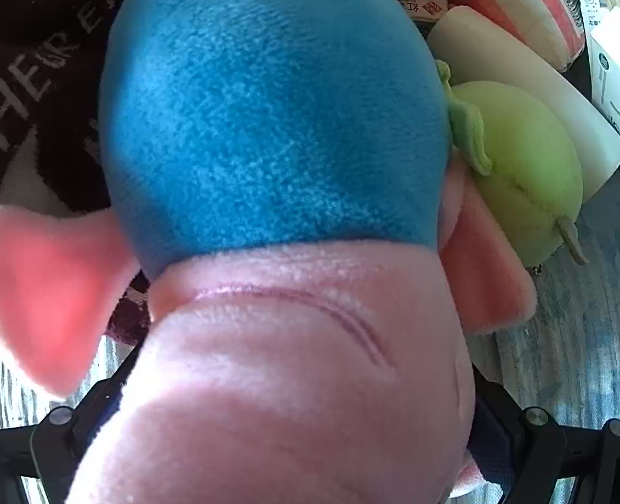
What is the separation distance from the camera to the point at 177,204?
60 mm

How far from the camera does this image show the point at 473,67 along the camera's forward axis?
11.5cm

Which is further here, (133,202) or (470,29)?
(470,29)

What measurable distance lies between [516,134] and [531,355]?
0.286ft

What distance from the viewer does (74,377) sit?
2.58 inches

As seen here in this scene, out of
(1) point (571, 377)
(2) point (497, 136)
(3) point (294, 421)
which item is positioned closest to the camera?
(3) point (294, 421)

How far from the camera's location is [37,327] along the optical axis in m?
0.06

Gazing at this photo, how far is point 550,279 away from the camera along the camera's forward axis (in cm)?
11.8

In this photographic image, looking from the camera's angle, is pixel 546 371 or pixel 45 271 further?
pixel 546 371

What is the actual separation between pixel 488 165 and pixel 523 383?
89 millimetres

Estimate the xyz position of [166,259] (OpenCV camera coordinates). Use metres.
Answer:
(-0.029, 0.002, 0.064)

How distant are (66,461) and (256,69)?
0.290 ft

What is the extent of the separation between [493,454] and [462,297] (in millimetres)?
45

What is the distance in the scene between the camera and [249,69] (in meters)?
0.05

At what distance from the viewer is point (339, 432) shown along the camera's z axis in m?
0.05

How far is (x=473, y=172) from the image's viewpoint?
0.08m

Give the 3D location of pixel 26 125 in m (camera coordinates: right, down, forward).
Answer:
(-0.071, -0.032, 0.058)

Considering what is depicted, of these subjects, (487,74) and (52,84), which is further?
(487,74)

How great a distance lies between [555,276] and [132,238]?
15.6cm

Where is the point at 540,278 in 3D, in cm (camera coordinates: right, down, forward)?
(9.9, 1.1, 11.9)

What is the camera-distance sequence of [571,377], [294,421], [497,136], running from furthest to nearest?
1. [571,377]
2. [497,136]
3. [294,421]

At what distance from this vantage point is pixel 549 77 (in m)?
0.10

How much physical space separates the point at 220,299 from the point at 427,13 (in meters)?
0.16
